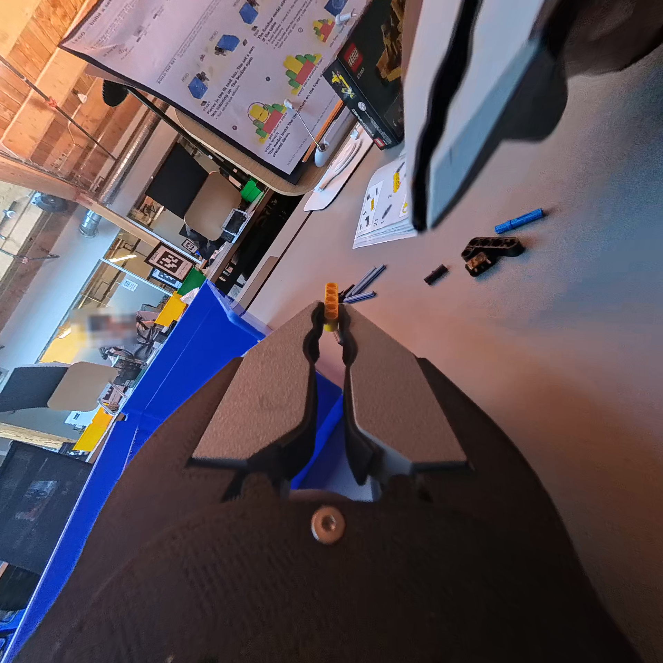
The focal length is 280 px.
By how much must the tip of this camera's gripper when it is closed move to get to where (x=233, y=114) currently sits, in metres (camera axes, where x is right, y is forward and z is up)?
(-0.139, 0.244, 0.295)

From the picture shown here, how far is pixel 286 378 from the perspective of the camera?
0.087 meters

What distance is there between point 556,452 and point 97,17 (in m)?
0.785

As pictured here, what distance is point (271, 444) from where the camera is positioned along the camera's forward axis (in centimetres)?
6.7

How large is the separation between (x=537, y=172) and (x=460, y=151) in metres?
0.102

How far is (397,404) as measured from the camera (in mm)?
78

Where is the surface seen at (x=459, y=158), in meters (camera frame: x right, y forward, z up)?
(0.052, 0.113, 0.070)

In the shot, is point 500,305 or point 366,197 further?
point 366,197

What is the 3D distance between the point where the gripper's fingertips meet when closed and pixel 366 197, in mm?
221

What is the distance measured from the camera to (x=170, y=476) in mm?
61

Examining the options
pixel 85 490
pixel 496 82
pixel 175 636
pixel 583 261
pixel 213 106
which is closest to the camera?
pixel 175 636

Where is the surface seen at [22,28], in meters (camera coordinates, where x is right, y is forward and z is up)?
(-3.204, 2.889, 3.147)

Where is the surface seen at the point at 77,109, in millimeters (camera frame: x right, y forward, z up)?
(-3963, 4340, 3462)

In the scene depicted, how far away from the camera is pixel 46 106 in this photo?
3.819 metres

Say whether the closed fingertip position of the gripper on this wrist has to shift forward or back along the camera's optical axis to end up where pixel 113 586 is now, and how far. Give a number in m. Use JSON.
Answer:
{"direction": "back", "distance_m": 0.109}

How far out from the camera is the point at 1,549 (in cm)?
102.6

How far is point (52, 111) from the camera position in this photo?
3.934 metres

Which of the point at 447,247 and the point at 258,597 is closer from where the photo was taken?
the point at 258,597

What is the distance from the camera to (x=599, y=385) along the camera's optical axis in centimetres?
10.2

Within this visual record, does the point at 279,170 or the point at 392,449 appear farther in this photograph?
the point at 279,170

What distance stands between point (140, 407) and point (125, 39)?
0.551m

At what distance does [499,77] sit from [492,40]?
14mm

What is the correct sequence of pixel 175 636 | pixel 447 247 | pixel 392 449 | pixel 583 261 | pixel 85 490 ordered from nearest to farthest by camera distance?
pixel 175 636, pixel 392 449, pixel 583 261, pixel 447 247, pixel 85 490

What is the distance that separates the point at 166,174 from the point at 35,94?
14.726 ft

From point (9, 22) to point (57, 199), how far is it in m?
2.652

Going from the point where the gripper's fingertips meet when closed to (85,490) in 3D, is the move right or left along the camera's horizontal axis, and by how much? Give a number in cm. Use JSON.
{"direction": "left", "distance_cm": 21.9}

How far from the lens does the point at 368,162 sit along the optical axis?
0.443 metres
